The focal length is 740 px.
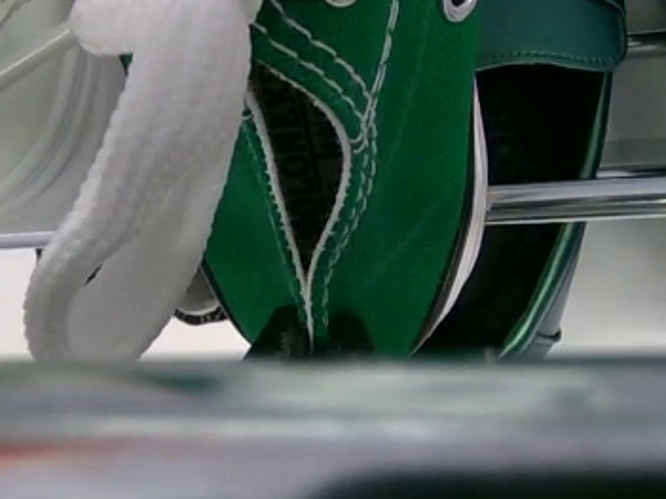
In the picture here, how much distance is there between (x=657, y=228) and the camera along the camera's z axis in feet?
1.120

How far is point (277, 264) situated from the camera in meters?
0.128

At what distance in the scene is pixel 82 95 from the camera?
0.158 metres

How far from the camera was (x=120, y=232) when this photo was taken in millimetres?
90

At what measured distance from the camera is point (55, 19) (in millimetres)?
145

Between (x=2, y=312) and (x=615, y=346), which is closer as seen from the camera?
(x=615, y=346)

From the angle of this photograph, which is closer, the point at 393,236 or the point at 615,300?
the point at 393,236

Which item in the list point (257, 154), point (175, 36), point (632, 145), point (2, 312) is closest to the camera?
point (175, 36)

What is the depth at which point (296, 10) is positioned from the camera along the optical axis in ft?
0.344

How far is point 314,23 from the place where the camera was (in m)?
0.107

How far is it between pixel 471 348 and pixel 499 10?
108 mm

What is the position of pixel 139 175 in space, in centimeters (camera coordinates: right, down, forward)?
(-2.2, -0.9, 8.7)

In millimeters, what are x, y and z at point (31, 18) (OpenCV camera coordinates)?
(-57, -43, 139)

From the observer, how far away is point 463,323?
23.9cm

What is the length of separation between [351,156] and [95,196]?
4.5 cm

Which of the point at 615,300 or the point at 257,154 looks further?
the point at 615,300

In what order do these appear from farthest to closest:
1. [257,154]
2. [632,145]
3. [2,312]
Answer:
[2,312], [632,145], [257,154]

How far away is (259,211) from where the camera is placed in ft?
0.406

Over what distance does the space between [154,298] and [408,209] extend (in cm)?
4.9

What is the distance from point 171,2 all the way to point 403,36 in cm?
4.2

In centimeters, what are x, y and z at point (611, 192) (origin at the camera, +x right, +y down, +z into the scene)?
(6.5, -1.3, 17.0)

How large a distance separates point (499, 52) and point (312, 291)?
132 millimetres
